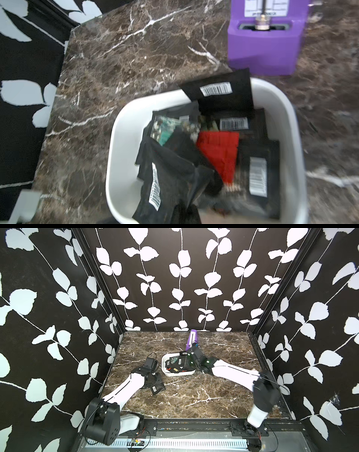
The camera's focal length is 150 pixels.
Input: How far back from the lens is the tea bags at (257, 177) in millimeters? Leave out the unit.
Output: 161
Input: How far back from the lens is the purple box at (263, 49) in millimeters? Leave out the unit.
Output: 189
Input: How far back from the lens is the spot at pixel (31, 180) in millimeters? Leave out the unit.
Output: 454
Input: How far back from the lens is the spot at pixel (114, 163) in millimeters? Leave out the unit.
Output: 233
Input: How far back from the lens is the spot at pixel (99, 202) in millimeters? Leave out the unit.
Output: 304
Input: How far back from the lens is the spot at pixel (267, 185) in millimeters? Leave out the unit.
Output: 155
